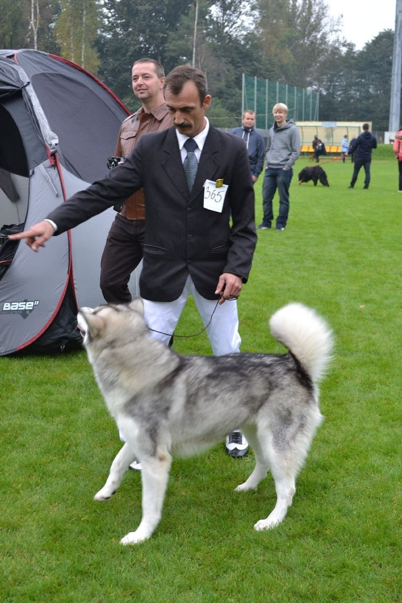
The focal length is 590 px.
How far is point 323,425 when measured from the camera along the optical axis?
14.1 ft

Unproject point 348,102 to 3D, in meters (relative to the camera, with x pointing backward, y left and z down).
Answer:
(-71.31, -17.70, -23.87)

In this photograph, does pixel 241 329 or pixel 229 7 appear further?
pixel 229 7

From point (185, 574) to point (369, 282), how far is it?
6179 mm

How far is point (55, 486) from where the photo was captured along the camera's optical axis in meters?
3.47

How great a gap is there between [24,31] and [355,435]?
42.5 meters

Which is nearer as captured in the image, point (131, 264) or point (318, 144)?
point (131, 264)

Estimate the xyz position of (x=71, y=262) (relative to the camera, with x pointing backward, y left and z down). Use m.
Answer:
(-5.48, 1.20, -0.36)

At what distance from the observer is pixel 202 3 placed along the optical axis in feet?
167

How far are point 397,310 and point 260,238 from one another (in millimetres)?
4661

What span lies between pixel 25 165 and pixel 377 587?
567 cm

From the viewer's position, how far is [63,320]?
5438mm

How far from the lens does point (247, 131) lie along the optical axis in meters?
10.8

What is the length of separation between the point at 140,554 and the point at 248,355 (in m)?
1.13

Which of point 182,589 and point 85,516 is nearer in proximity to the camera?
point 182,589

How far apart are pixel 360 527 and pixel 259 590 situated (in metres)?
0.72

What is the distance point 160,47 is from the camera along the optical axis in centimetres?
5128

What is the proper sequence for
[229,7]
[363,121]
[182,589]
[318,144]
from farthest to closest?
1. [363,121]
2. [229,7]
3. [318,144]
4. [182,589]

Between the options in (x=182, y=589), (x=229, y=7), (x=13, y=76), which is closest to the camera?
(x=182, y=589)

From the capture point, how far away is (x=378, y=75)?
2852 inches

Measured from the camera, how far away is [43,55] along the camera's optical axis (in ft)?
19.9

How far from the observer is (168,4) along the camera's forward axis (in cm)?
5097

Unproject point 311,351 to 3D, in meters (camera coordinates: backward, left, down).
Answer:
(-3.03, -0.56, 0.25)
